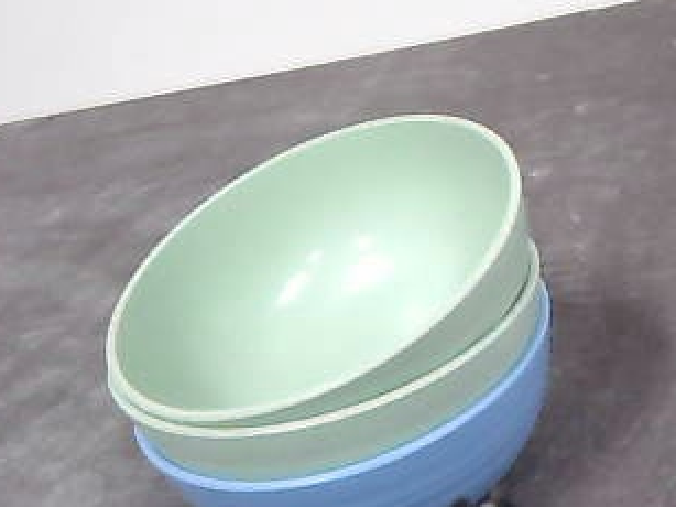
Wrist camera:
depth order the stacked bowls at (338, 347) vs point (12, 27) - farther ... point (12, 27)
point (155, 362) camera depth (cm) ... 32.4
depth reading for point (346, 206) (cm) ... 36.1
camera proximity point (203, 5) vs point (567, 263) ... point (567, 263)
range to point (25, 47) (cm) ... 86.8
